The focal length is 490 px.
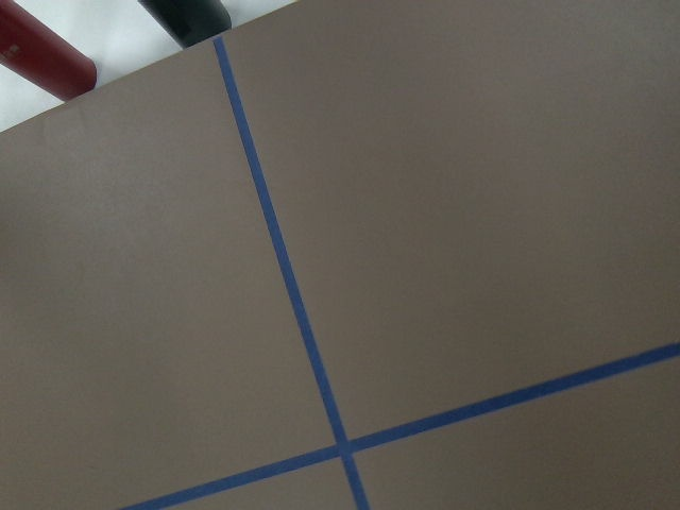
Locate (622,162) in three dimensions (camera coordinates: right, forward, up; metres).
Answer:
(0.222, 0.389, 0.076)

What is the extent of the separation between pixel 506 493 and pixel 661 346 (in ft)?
0.524

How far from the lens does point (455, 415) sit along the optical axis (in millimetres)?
388

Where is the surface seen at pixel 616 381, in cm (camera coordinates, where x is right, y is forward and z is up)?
(20.7, 36.9, -9.3)

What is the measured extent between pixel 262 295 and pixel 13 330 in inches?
10.06

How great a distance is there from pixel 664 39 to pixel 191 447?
518 mm

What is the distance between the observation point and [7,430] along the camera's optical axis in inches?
18.26

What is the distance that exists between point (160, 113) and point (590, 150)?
1.265 ft

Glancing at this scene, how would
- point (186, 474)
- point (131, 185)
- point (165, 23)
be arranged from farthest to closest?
point (165, 23) > point (131, 185) > point (186, 474)

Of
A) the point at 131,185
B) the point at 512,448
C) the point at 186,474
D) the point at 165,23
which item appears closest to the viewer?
the point at 512,448

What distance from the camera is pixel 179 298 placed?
448 millimetres

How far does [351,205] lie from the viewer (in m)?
0.428

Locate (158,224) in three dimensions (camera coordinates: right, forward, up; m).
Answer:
(-0.170, 0.462, 0.031)

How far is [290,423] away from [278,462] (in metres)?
0.033

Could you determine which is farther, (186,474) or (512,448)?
(186,474)

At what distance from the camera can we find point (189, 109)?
472mm

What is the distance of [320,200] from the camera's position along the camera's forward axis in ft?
1.423

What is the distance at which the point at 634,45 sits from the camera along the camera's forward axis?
39.9 cm

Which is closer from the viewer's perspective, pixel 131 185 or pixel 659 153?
pixel 659 153

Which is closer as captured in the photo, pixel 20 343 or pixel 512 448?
pixel 512 448

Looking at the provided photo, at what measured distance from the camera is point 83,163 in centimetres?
48.7

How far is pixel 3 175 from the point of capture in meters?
0.503

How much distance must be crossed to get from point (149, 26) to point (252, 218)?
329mm
